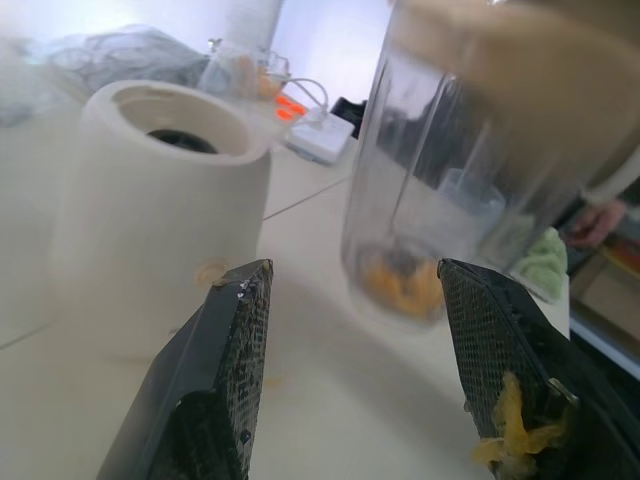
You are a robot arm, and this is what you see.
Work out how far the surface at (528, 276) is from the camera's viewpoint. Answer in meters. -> Roughly 0.550m
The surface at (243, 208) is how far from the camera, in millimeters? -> Roughly 227mm
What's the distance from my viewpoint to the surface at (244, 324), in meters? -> Roughly 0.072m
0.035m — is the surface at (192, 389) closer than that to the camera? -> No
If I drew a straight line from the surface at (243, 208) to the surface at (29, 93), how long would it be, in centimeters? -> Roughly 33.2cm
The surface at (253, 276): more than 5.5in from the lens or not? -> No
